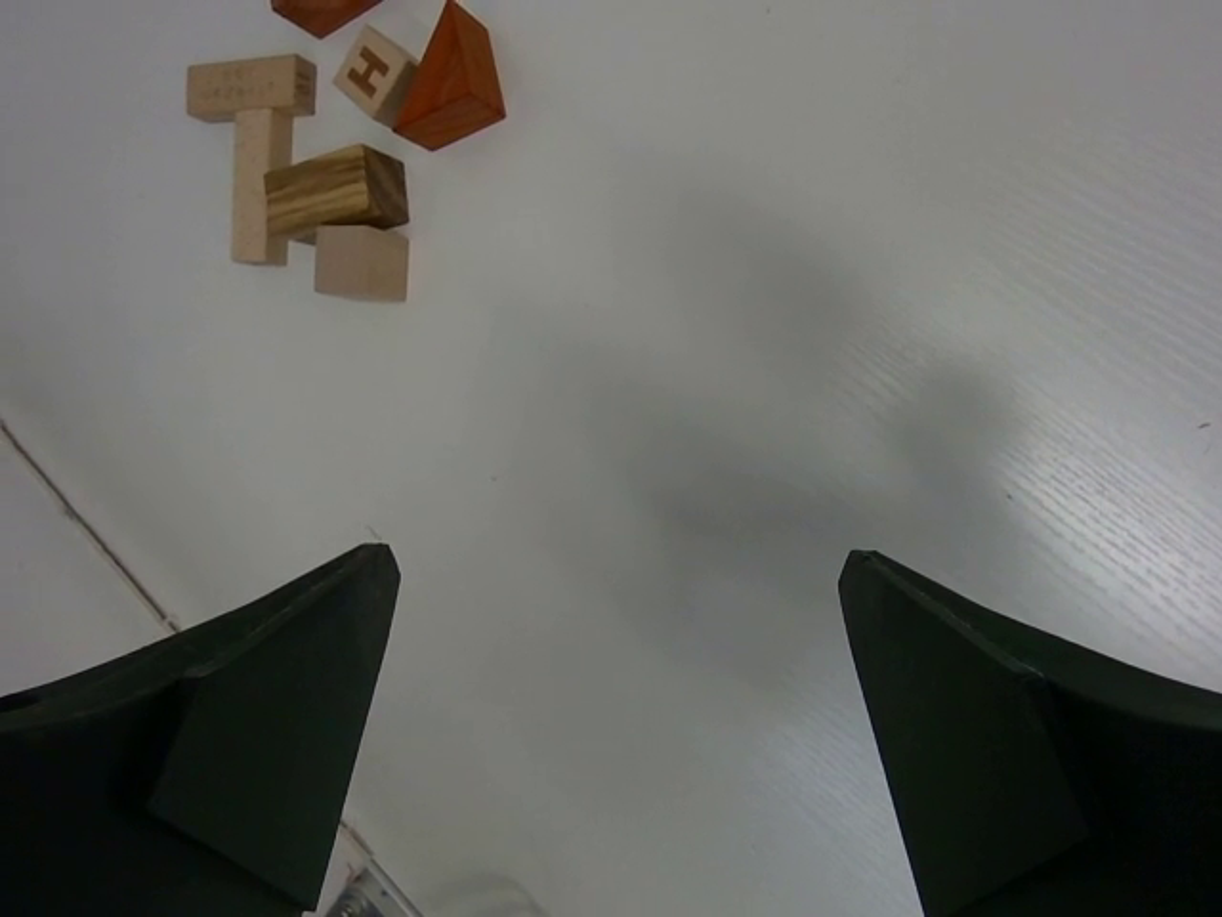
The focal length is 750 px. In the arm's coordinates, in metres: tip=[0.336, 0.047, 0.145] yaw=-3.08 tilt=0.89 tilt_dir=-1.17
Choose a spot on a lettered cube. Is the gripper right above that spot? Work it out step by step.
Lettered cube: at (375, 73)
Spot straight below the gripper: (768, 508)
Gap right in the picture ≈ -0.164 m
Gap up in the picture ≈ 0.186 m
Picture right, in the arm's axes = (cos(yaw), sin(yaw)) = (cos(-3.08), sin(-3.08)) = (-0.998, -0.062)
Picture up, in the arm's axes = (-sin(yaw), cos(yaw)) = (0.062, -0.998)
Move = gap right × picture right + gap up × picture up = -0.164 × (-0.998, -0.062) + 0.186 × (0.062, -0.998) = (0.175, -0.175) m
New position = tip + move = (0.336, 0.047) + (0.175, -0.175) = (0.511, -0.128) m
Length of the move = √(0.175² + (-0.175)²) = 0.247 m
Lined up (within 0.02 m)? 0.247 ≥ 0.02, so no
